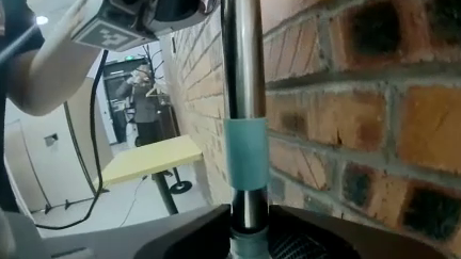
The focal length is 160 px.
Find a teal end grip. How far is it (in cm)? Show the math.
Pixel: (245, 135)
Edges: (244, 119), (250, 190)
Size in the image = √((250 - 244)² + (190 - 119)²) = 71 px
Real size ≈ 4.4 cm
Distance from the camera = focal length × real size / size in the image = 160 × 4.4 / 71 = 9.9 cm
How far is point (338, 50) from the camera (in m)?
0.110
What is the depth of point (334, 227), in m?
0.068
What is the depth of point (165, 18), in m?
0.121
